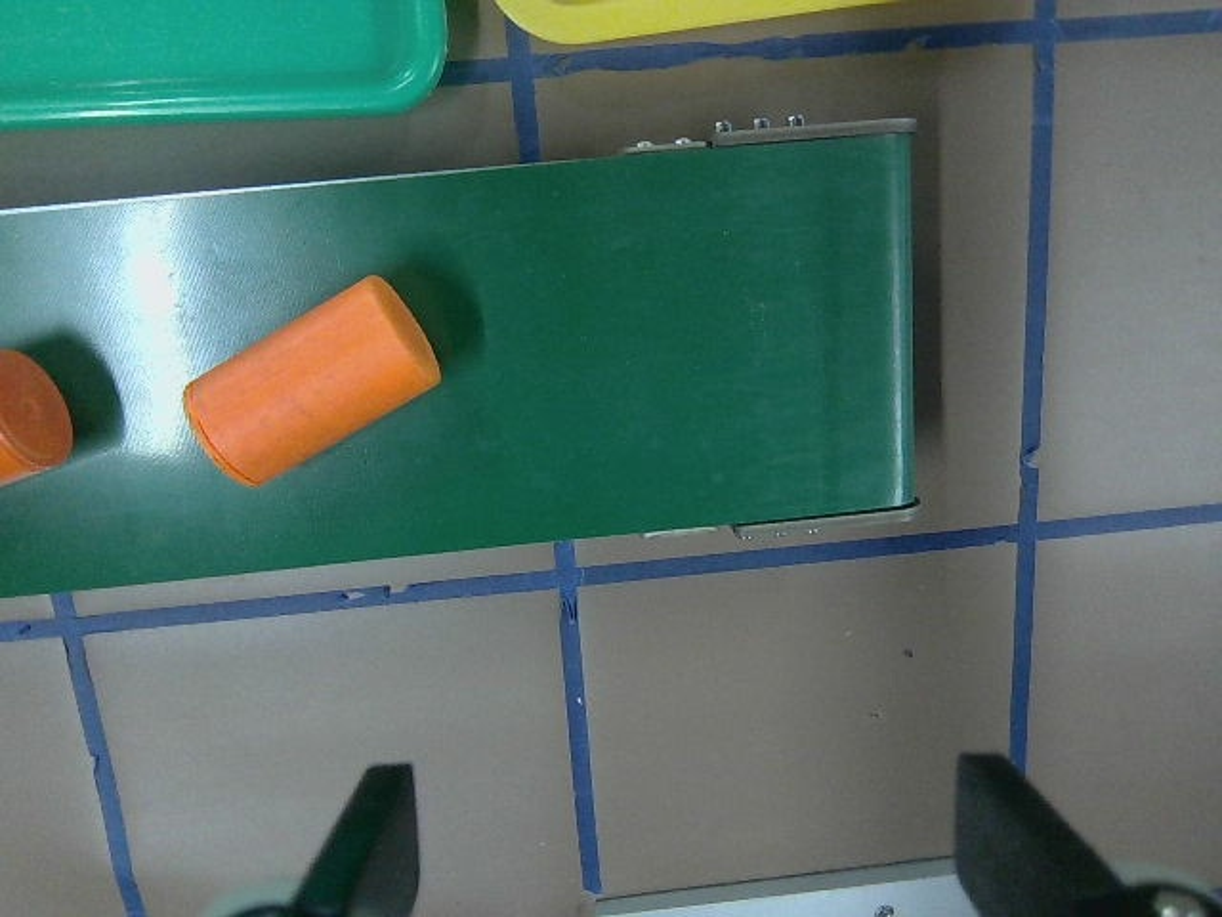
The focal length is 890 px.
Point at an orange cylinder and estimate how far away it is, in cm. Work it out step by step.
Location: (350, 362)
Endpoints: (202, 448), (416, 322)
Apparent span = sqrt((416 - 202)^2 + (448 - 322)^2) = 248 px
Real span ≈ 9.0 cm
Distance = focal length * real span / apparent span = 890 * 9.0 / 248 = 32.3 cm
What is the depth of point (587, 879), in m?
0.492
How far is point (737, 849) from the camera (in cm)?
49.4
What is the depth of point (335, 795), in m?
0.469
